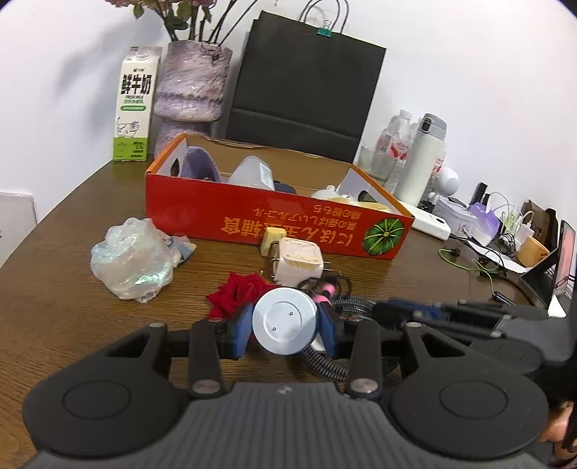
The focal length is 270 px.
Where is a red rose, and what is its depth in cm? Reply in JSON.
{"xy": [239, 289], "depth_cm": 21.1}
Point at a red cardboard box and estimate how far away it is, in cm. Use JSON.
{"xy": [193, 207], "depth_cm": 26.7}
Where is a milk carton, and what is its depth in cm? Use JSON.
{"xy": [139, 69], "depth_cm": 36.5}
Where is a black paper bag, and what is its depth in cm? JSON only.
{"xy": [303, 93], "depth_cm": 44.3}
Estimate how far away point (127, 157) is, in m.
0.45
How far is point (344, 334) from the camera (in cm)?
10.2
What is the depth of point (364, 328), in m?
0.09
